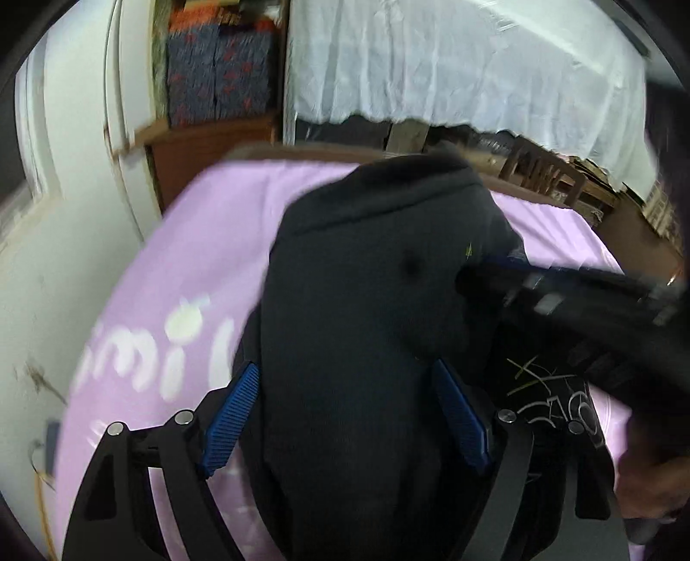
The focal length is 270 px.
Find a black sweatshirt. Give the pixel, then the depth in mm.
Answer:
(367, 280), 134 mm

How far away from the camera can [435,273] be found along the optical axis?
0.412 feet

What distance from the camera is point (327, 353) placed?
0.394 ft

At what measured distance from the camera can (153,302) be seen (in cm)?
18.9

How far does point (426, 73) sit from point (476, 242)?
0.97 meters

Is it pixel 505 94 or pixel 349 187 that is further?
pixel 505 94

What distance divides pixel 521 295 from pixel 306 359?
0.10 m

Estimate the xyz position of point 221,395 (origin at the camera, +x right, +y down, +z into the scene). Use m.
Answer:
(-0.046, 0.037, 0.085)

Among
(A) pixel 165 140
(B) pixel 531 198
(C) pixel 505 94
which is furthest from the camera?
(A) pixel 165 140

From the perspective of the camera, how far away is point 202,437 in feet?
0.21

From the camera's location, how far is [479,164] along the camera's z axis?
3.268 ft

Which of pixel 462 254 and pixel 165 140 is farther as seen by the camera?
pixel 165 140

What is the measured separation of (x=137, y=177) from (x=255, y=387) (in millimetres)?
1255

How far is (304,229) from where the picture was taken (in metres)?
0.16

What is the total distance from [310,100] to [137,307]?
917mm

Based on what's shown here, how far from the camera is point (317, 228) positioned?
0.513 feet

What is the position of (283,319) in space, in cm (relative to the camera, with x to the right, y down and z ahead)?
(-3.1, 1.3, 13.3)

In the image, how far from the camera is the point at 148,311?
0.597 feet

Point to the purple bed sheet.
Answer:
(195, 260)
